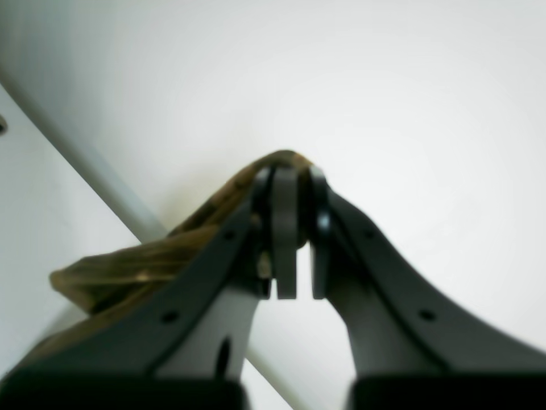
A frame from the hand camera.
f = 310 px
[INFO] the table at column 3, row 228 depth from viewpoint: 18.9 inches
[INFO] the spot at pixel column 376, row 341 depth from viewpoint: 2.6 inches
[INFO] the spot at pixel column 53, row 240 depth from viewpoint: 20.3 inches
